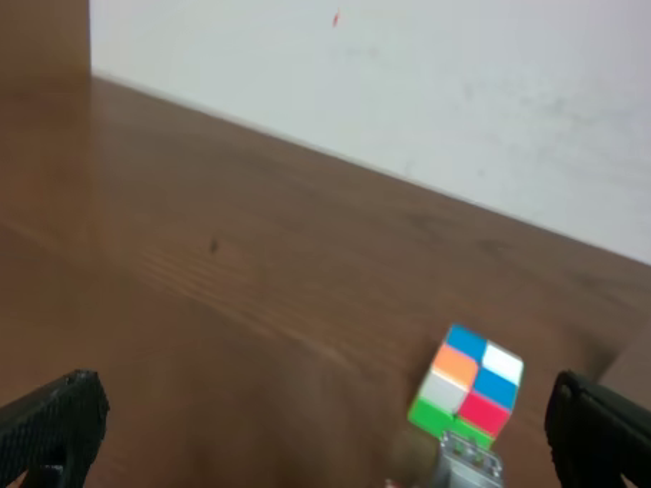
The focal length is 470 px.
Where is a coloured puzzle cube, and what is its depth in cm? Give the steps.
Pixel: (468, 389)
Edges: (430, 372), (509, 412)
Apparent size = sqrt((509 - 430)^2 + (412 - 372)^2) = 89 px
True size: about 4.8 cm
Depth = focal length * true size / apparent size = 470 * 4.8 / 89 = 25.3 cm
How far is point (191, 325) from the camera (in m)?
0.328
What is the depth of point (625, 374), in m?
0.316
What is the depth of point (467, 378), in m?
0.276
